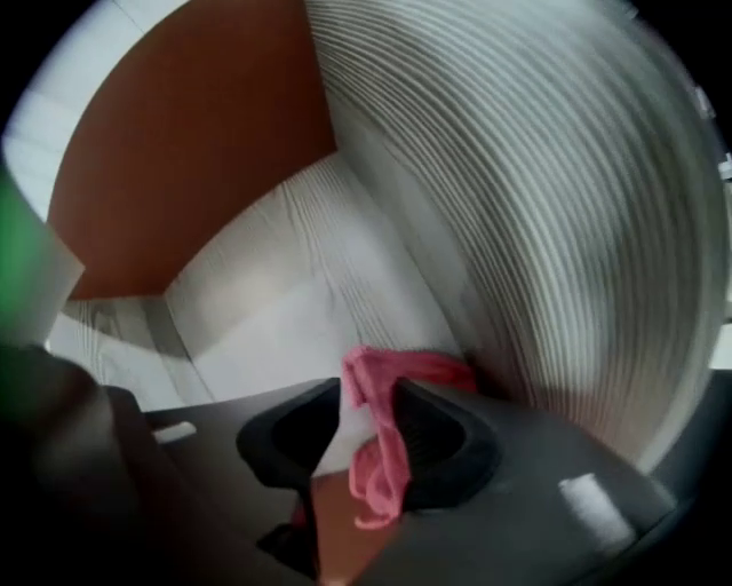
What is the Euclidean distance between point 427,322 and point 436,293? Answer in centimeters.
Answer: approx. 2.4 cm
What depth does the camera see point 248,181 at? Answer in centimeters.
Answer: approx. 10.1 cm
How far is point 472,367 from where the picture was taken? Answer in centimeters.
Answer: approx. 12.6 cm
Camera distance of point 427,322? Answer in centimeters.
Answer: approx. 13.0 cm
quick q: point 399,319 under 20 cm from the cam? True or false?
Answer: true
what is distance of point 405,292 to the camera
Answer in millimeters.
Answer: approx. 129 mm
